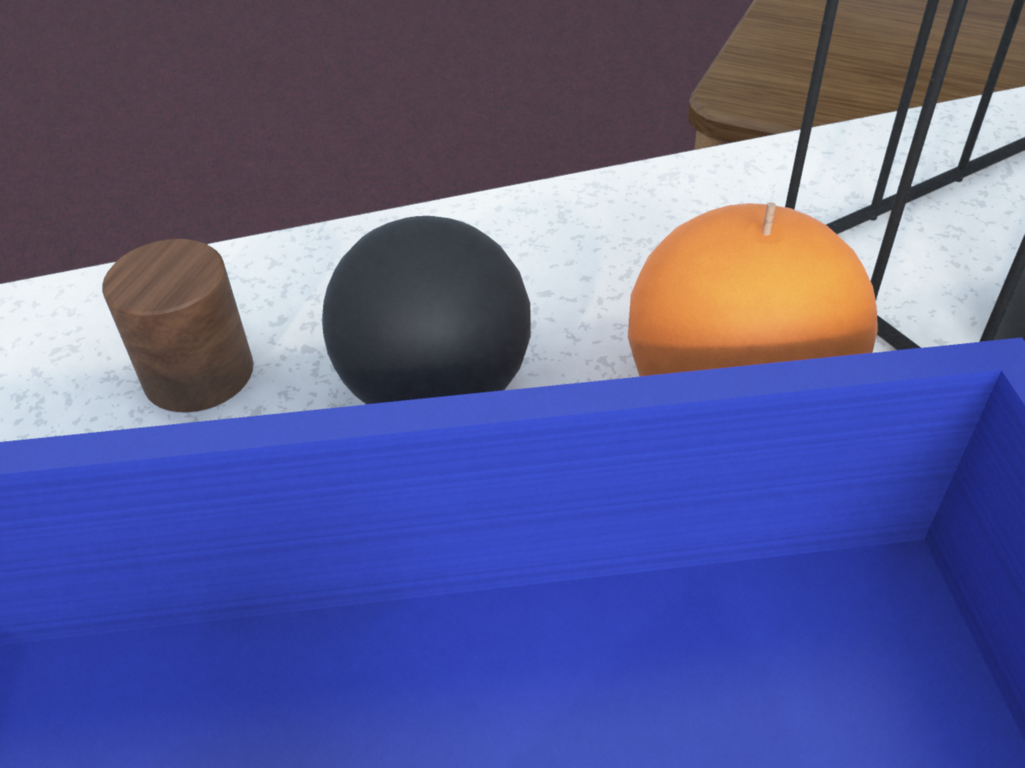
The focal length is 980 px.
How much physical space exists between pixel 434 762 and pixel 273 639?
0.060m

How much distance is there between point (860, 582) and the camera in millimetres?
288

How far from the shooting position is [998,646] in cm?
26.1

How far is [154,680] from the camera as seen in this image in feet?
0.892

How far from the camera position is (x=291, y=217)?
1655 millimetres

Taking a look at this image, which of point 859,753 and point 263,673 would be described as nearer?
point 859,753

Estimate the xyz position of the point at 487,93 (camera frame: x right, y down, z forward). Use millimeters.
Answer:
(-49, -570, 1928)

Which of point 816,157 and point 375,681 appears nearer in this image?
point 375,681

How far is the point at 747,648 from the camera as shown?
274 millimetres

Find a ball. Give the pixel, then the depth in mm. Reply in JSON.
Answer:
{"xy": [425, 312], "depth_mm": 292}

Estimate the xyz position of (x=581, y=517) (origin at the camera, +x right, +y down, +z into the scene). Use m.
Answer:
(0.019, 0.037, 0.270)

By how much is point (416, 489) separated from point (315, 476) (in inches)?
1.02

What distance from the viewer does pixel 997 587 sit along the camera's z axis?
0.849 feet

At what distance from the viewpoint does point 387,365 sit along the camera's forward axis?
0.298 metres

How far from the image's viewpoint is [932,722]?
10.12 inches

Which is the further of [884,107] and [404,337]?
[884,107]

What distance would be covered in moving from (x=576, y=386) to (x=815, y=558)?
10.2 cm

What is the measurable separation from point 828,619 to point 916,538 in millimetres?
41
